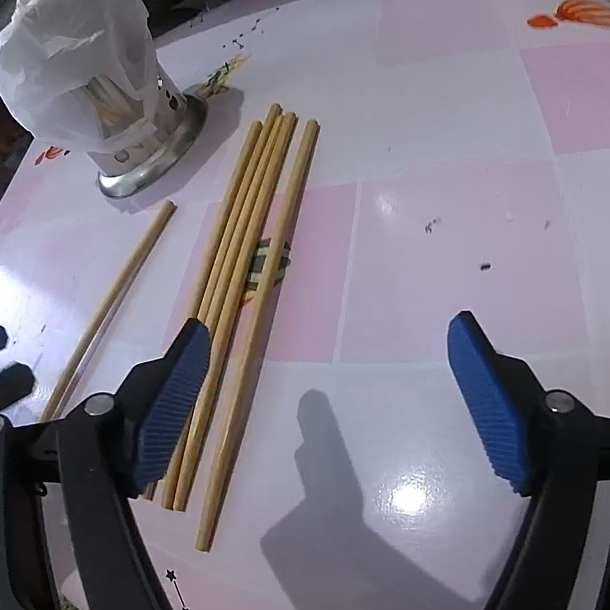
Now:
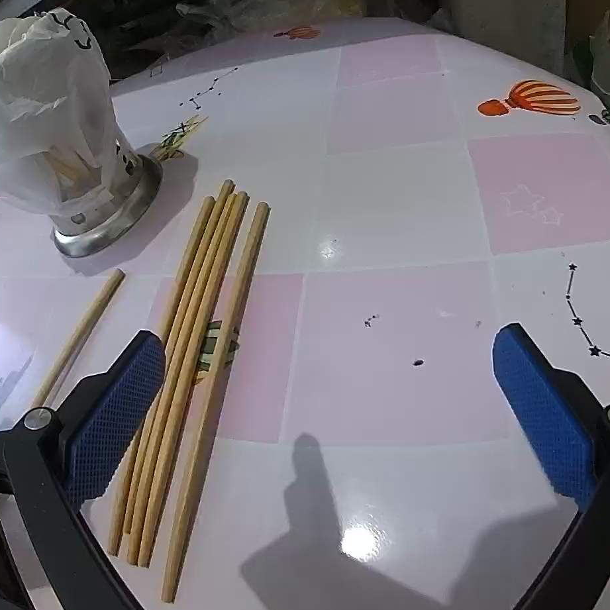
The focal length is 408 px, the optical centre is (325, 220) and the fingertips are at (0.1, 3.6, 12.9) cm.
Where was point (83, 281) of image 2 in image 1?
[129, 218]
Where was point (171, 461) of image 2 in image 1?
[214, 393]
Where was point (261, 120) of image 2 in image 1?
[307, 49]
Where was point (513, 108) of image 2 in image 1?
[562, 22]
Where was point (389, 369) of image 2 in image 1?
[453, 274]
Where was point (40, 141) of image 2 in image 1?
[78, 76]
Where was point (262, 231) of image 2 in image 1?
[312, 147]
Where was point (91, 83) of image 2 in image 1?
[128, 17]
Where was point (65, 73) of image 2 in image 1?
[101, 7]
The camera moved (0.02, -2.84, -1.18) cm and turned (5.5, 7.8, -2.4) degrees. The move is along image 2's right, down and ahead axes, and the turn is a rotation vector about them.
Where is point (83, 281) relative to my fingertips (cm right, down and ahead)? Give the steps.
Same point in image 1: (129, 218)
Lens distortion: too large to triangulate
Estimated depth ≈ 26.6 cm
Right of the camera ≈ -18.3 cm
Down from the camera ≈ 4.6 cm
Offset = (right, down, depth) - fingertips = (-18.3, 4.6, 26.6) - (0.1, 3.6, 12.9) = (-18.4, 1.0, 13.7) cm
Between the fingers? no
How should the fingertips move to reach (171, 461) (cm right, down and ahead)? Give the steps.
Same point in image 1: (214, 393)
Lens distortion: too large to triangulate
Estimated depth ≈ 16.3 cm
Right of the camera ≈ -7.5 cm
Down from the camera ≈ 11.8 cm
Offset = (right, down, depth) - fingertips = (-7.5, 11.8, 16.3) - (0.1, 3.6, 12.9) = (-7.6, 8.2, 3.4) cm
Between the fingers? no
